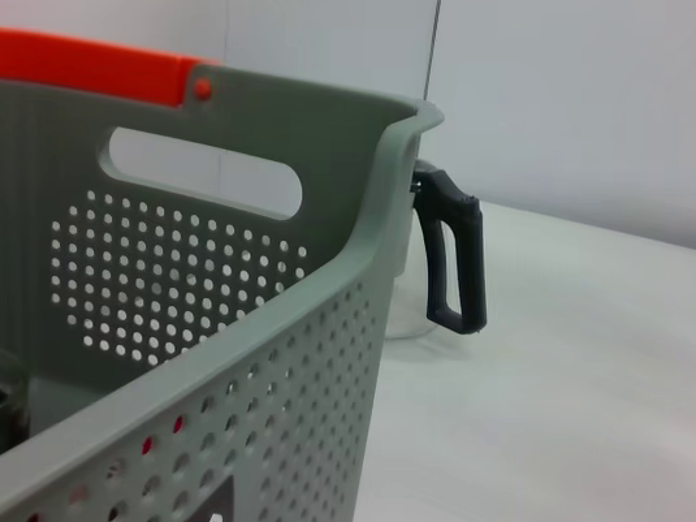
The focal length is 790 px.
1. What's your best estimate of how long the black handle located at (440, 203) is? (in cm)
10.6 centimetres
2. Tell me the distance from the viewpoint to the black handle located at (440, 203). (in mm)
503 millimetres
